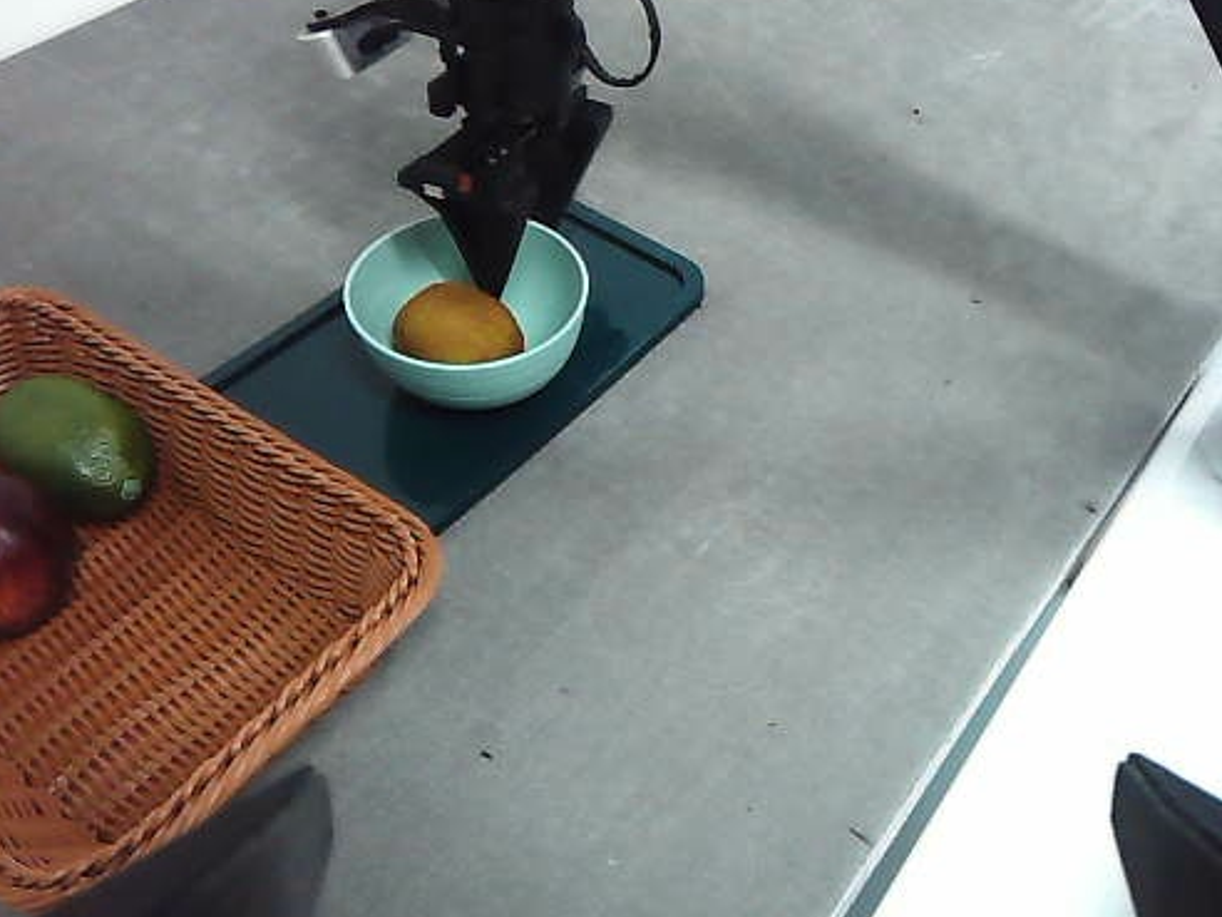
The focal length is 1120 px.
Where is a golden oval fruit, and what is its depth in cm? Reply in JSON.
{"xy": [455, 324], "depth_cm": 56.1}
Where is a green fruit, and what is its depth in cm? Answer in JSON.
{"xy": [75, 443], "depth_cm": 49.1}
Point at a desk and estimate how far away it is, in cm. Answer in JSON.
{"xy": [858, 398], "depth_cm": 61.3}
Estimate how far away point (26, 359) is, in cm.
55.3
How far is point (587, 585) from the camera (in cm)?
52.8
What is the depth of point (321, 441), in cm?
57.3
